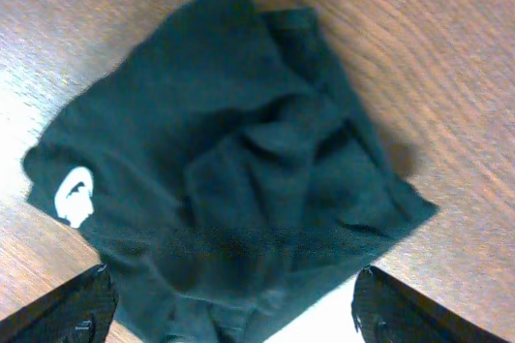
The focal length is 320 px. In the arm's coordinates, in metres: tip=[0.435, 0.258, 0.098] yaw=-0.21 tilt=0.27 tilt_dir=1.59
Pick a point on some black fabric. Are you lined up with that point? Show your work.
Black fabric: at (252, 199)
Where the gripper would land: (240, 224)
Gap right in the image ≈ 0.004 m
Gap up in the image ≈ 0.013 m
Image right, in the arm's axes = (cos(yaw), sin(yaw)) = (cos(-0.21), sin(-0.21)) = (0.978, -0.208)
Image up, in the arm's axes = (-sin(yaw), cos(yaw)) = (0.208, 0.978)
Move = gap right × image right + gap up × image up = 0.004 × (0.978, -0.208) + 0.013 × (0.208, 0.978) = (0.007, 0.012) m
New position = tip + move = (0.435, 0.258) + (0.007, 0.012) = (0.442, 0.270) m
Length of the move = √(0.007² + 0.012²) = 0.014 m
Lined up (within 0.02 m)? 0.014 < 0.02, so yes
